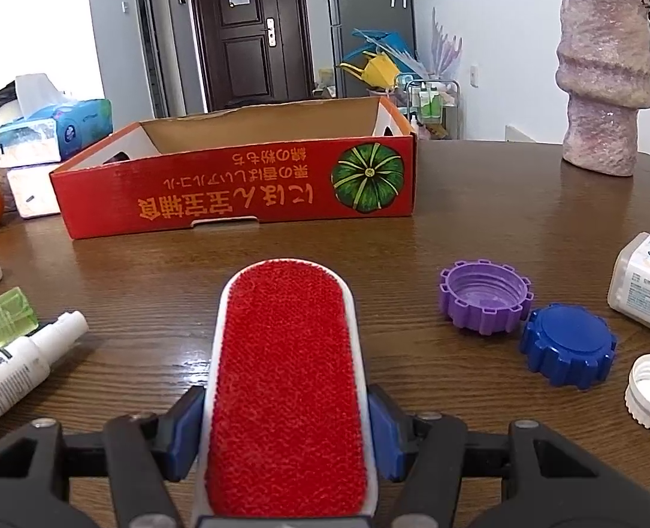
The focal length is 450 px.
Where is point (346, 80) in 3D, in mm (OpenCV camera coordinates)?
(160, -1231, 2811)

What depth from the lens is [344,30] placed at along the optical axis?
105.29 inches

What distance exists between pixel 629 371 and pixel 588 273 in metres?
0.102

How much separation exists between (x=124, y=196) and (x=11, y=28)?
291.5 centimetres

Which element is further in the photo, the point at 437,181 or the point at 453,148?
the point at 453,148

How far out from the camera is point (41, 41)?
2139 mm

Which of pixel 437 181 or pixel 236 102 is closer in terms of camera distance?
pixel 437 181

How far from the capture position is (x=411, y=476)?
0.235 ft

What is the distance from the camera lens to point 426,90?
5.857ft

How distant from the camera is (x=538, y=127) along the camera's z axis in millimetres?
1187

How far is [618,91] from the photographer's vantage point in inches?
16.14

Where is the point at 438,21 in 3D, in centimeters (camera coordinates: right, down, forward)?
(62.3, -128.5, 206.1)

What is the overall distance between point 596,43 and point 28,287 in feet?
2.080

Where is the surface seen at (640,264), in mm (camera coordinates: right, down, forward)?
(185, -3, 213)

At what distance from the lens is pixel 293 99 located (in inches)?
177.00

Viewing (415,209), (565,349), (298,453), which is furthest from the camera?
(415,209)

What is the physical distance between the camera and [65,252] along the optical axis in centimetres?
36.2

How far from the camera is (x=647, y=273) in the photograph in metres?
0.208

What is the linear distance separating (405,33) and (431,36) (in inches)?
19.03

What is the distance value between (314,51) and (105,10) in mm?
2380

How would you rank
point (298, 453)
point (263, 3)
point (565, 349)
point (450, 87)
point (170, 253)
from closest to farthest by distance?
point (298, 453)
point (565, 349)
point (170, 253)
point (450, 87)
point (263, 3)

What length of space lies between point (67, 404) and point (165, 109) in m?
3.857
